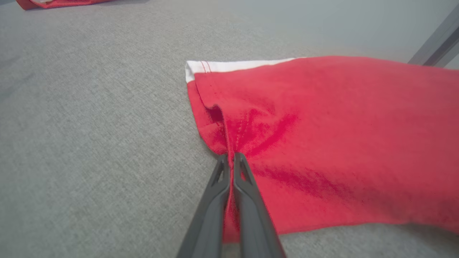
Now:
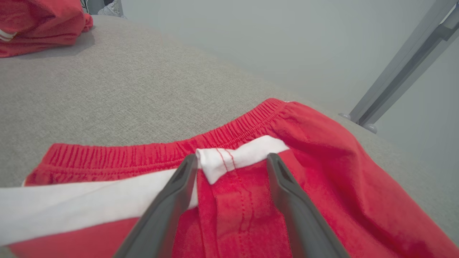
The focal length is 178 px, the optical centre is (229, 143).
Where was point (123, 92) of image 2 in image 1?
[194, 28]
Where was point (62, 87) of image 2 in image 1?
[144, 24]
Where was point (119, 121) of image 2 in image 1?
[198, 46]
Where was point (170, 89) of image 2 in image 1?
[232, 27]
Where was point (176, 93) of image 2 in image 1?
[238, 30]
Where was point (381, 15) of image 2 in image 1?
out of view
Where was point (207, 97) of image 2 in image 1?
[266, 33]
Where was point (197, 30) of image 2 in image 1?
out of view
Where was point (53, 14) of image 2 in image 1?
out of view
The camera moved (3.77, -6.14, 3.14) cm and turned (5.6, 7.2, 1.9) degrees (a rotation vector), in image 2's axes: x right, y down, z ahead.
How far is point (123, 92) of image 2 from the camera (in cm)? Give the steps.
Same point in image 1: (194, 28)
Lens distortion: small
Without the rotation = (194, 28) rotated by (-5.6, -7.2, -1.9) degrees = (169, 49)
Shift in x = 169 − 123 = 46 px
Pixels from centre = 169 − 229 = -60 px
Depth = (focal length × move right − pixels from centre × move ahead) / shift = (178 × 3.77 − (-60) × 3.14) / 46 = (671.06 − (-188.4)) / 46 = 859.46 / 46 = 18.7 cm
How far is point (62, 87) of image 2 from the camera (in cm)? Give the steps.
Same point in image 1: (144, 24)
Lens distortion: too large to triangulate
Estimated depth ≈ 17.4 cm
